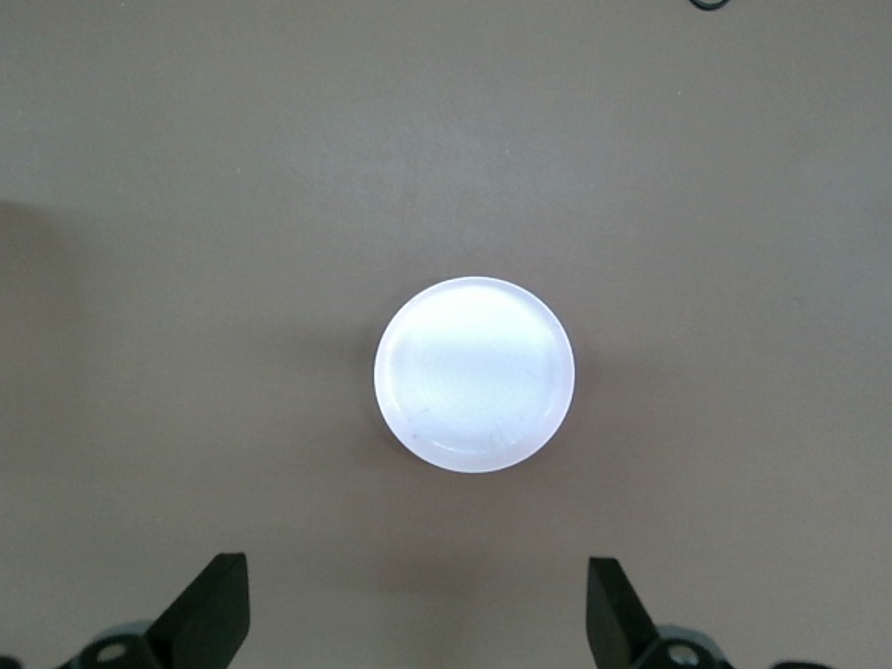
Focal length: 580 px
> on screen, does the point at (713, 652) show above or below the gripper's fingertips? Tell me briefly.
In the camera image, the point at (713, 652) is below the gripper's fingertips.
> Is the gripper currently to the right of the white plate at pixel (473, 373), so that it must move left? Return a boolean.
false
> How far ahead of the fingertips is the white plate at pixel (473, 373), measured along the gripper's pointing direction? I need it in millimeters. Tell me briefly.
386 millimetres in the pointing direction.
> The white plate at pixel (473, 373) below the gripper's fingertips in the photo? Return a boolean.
False.
